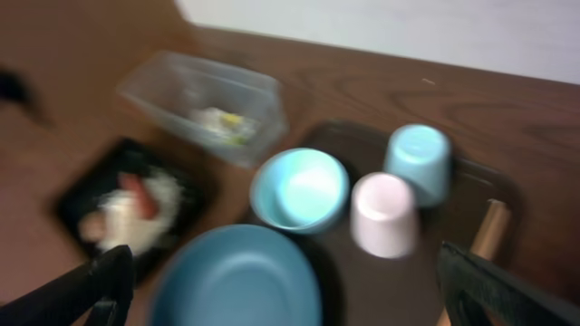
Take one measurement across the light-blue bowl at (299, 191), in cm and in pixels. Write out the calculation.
Physical span ≈ 12.4 cm
Edge pixels: (257, 175), (344, 204)
Apparent span = √((344 - 257)² + (204 - 175)²) = 92 px
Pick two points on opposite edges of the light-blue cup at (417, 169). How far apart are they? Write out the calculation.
Physical span ≈ 9.6 cm
Edge pixels: (417, 124), (417, 204)
Apparent span = 204 - 124 = 80 px
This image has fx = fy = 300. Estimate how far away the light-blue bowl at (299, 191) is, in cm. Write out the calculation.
Depth = focal length · physical span / apparent span = 300 · 12.4 / 92 = 40.4 cm
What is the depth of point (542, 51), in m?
0.40
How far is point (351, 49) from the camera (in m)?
0.60
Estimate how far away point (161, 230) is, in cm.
45.2
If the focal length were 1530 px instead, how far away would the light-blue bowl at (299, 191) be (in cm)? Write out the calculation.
Depth = focal length · physical span / apparent span = 1530 · 12.4 / 92 = 206.2 cm
